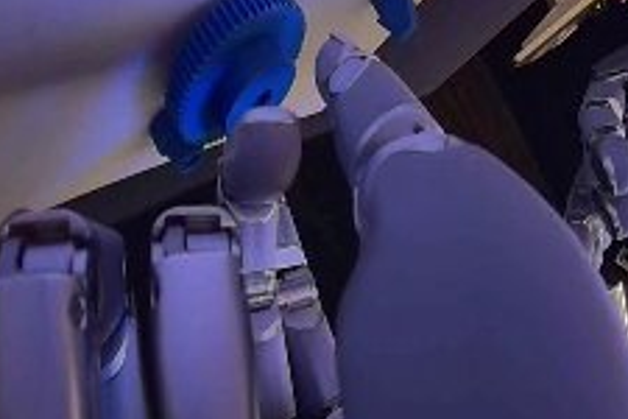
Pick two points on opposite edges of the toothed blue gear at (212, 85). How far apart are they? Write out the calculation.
Real size ~ 7.3 cm
Edges: (156, 141), (295, 3)
Size in pixels = sqrt((295 - 156)**2 + (141 - 3)**2) = 196 px
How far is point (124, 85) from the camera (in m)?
0.11
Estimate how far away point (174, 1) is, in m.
0.10
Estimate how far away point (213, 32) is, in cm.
11.4
